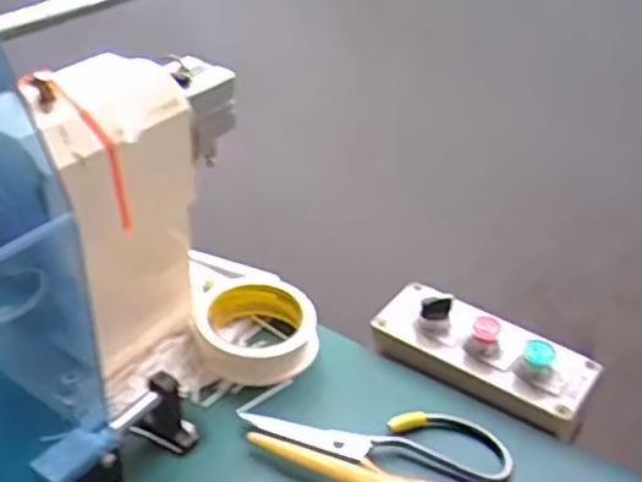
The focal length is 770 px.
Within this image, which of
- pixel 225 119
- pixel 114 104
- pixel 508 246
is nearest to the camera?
pixel 114 104

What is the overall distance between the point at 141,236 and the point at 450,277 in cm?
87.1

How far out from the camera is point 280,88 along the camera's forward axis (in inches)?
59.23

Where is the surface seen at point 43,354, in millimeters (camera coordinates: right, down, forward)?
(-210, 86, 588)

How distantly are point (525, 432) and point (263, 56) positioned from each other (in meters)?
1.035

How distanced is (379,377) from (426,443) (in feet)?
0.271

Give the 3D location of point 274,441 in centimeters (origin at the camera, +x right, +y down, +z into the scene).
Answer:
(-3.3, 14.3, 55.3)

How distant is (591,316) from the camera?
110.1cm

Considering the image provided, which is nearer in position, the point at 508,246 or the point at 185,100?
the point at 185,100

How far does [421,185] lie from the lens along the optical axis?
4.427ft

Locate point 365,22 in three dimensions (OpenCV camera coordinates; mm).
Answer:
(68, -337, 1189)

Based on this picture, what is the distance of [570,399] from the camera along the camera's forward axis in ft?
1.946

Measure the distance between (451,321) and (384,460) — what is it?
155 millimetres

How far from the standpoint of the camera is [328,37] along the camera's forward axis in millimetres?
1290

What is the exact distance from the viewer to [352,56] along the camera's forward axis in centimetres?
127.9

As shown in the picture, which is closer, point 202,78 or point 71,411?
point 71,411

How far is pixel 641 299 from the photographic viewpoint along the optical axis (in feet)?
3.244

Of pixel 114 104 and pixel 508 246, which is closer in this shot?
pixel 114 104

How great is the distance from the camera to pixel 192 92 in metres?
0.600

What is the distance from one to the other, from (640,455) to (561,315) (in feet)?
1.065

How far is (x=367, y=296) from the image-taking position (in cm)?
161.6

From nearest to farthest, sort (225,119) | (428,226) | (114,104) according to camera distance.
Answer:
1. (114,104)
2. (225,119)
3. (428,226)

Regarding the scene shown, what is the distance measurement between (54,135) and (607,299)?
794 millimetres
